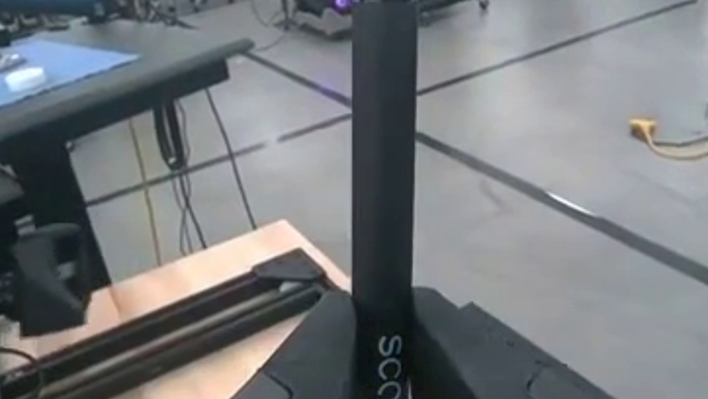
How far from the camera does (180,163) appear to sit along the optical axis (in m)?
1.382

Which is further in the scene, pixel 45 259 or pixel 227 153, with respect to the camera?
pixel 227 153

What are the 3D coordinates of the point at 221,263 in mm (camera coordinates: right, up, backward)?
(-149, -71, -704)

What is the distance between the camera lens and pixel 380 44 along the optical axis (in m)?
0.093

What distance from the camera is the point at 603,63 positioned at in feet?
11.620

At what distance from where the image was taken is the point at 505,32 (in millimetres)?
4226

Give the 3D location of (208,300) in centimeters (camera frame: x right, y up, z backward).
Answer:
(-14.7, -10.1, -62.9)

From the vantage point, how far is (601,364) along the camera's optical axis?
5.513 ft

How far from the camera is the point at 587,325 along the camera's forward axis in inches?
71.48

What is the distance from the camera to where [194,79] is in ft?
3.241

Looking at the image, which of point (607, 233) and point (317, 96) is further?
point (317, 96)

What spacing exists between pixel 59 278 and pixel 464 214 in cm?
209.4

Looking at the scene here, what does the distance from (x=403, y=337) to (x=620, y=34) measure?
4.263m

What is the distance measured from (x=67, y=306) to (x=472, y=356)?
0.335 m

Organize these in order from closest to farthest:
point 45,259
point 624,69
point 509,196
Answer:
point 45,259, point 509,196, point 624,69

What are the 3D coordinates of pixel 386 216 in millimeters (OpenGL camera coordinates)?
(5, -3, -98)

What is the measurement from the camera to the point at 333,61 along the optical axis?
13.494ft

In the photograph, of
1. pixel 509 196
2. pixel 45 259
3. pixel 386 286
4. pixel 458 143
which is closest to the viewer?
pixel 386 286

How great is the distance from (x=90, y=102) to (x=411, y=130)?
2.856ft

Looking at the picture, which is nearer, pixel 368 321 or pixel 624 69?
pixel 368 321

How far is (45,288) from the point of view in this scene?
35.9 cm

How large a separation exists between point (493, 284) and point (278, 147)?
56.40 inches

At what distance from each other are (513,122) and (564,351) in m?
1.522
